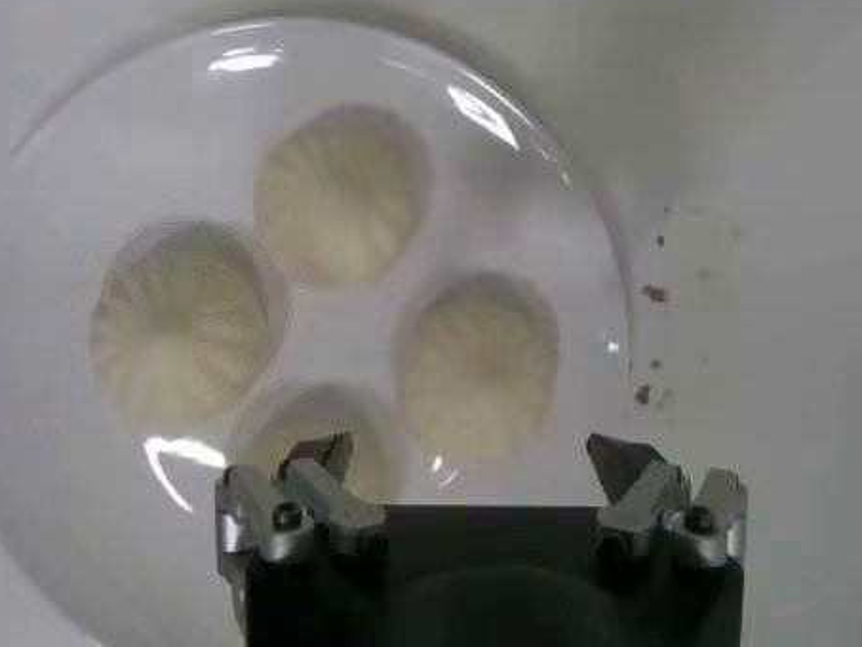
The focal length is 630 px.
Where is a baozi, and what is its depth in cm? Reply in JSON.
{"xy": [343, 195], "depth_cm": 30.9}
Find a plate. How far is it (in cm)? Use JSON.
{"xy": [56, 156], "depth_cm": 27.6}
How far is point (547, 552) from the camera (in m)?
0.146
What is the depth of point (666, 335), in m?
0.341
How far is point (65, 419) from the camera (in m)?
0.291
